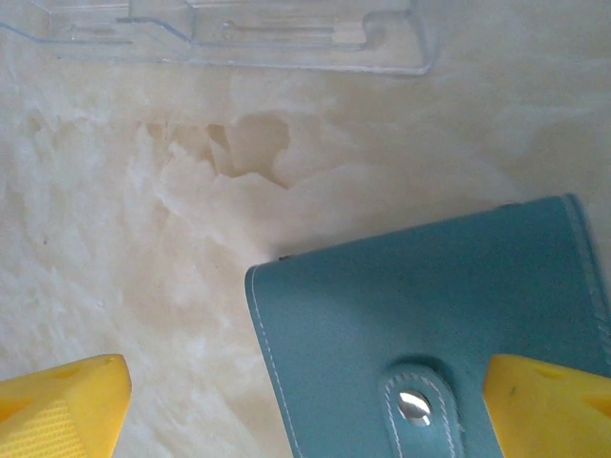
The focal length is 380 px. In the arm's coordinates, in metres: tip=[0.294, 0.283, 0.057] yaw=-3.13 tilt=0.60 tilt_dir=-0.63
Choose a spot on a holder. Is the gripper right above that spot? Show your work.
Holder: pixel (430, 315)
Going straight down, the gripper lands at: (351, 335)
Gap right in the image ≈ 0.023 m
Gap up in the image ≈ 0.010 m
Image right, in the arm's axes = (cos(yaw), sin(yaw)) = (cos(-3.13), sin(-3.13)) = (-1.000, -0.012)
Image up, in the arm's axes = (-sin(yaw), cos(yaw)) = (0.012, -1.000)
Move = gap right · image right + gap up · image up = 0.023 · (-1.000, -0.012) + 0.010 · (0.012, -1.000) = (-0.023, -0.010) m
Target = tip + move = (0.294, 0.283) + (-0.023, -0.010) = (0.271, 0.273) m
Distance to move = √((-0.023)² + (-0.010)²) = 0.025 m
Lined up (within 0.02 m)? 0.025 ≥ 0.02, so no
